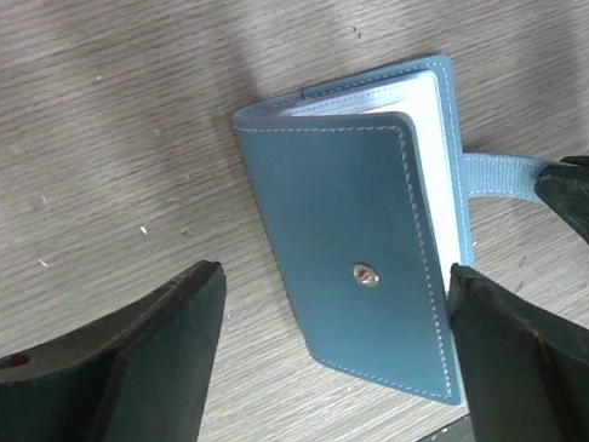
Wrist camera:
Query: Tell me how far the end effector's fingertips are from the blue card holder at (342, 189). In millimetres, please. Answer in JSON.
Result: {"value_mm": 27}
